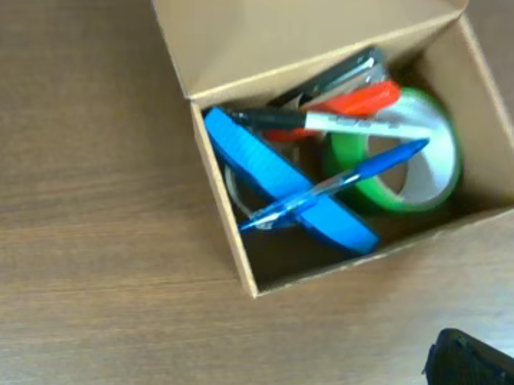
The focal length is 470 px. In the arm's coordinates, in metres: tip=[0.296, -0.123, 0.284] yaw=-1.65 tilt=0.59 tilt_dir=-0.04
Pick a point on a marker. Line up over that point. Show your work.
Marker: pixel (265, 221)
Where the gripper would land: (212, 276)
Gap right in the picture ~ 0.035 m
Gap up in the picture ~ 0.041 m
Picture right, in the arm's axes = (cos(yaw), sin(yaw)) = (cos(-1.65), sin(-1.65)) = (-0.079, -0.997)
Picture up, in the arm's axes = (-sin(yaw), cos(yaw)) = (0.997, -0.079)
Move = gap right * picture right + gap up * picture up = 0.035 * (-0.079, -0.997) + 0.041 * (0.997, -0.079) = (0.038, -0.038) m
New position = tip + move = (0.296, -0.123) + (0.038, -0.038) = (0.334, -0.161) m
Distance to move = sqrt(0.038**2 + (-0.038)**2) = 0.054 m
Already lined up (within 0.02 m)? 0.054 >= 0.02, so no
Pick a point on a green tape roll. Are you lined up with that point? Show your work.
Green tape roll: pixel (433, 168)
Where the gripper would land: (212, 276)
Gap right in the picture ~ 0.166 m
Gap up in the picture ~ 0.084 m
Picture right, in the arm's axes = (cos(yaw), sin(yaw)) = (cos(-1.65), sin(-1.65)) = (-0.079, -0.997)
Picture up, in the arm's axes = (-sin(yaw), cos(yaw)) = (0.997, -0.079)
Move = gap right * picture right + gap up * picture up = 0.166 * (-0.079, -0.997) + 0.084 * (0.997, -0.079) = (0.071, -0.172) m
New position = tip + move = (0.296, -0.123) + (0.071, -0.172) = (0.367, -0.295) m
Distance to move = sqrt(0.071**2 + (-0.172)**2) = 0.186 m
Lined up (within 0.02 m)? 0.186 >= 0.02, so no
